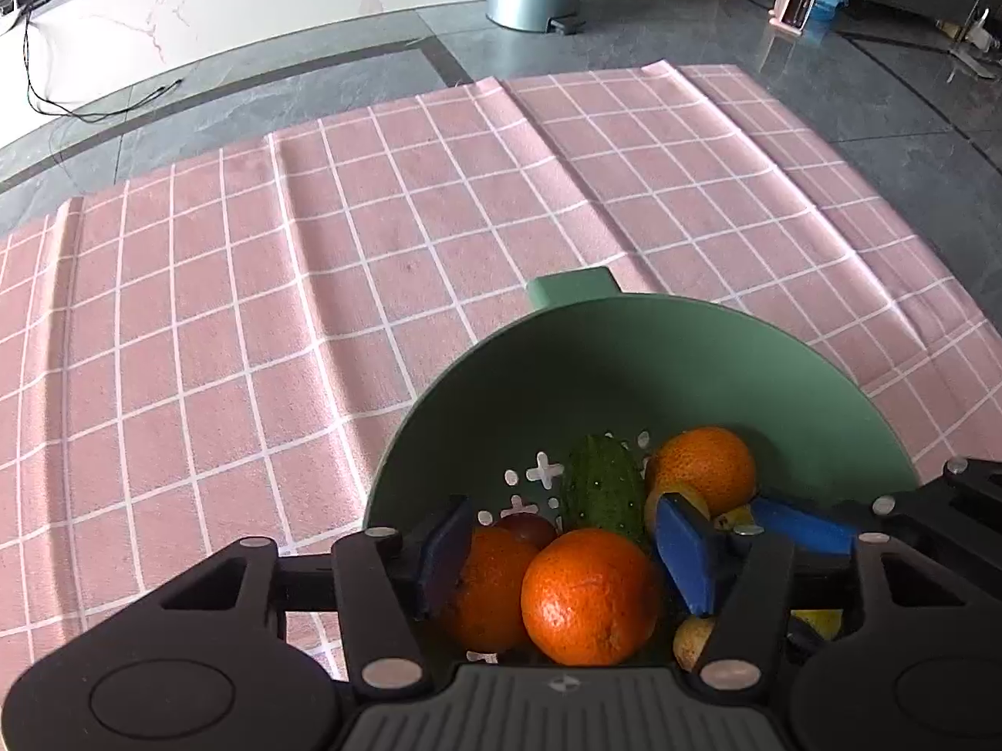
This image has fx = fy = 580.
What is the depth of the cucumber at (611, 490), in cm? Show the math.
True size ≈ 3.3 cm
Opposite edges: (561, 495), (644, 488)
Size in pixels = √((644 − 561)² + (495 − 488)²) = 83 px
Distance from the camera = focal length × true size ÷ size in pixels = 580 × 3.3 ÷ 83 = 23.1 cm
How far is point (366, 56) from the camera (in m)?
1.14
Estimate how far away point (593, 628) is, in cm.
14.0
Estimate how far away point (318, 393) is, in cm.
25.4
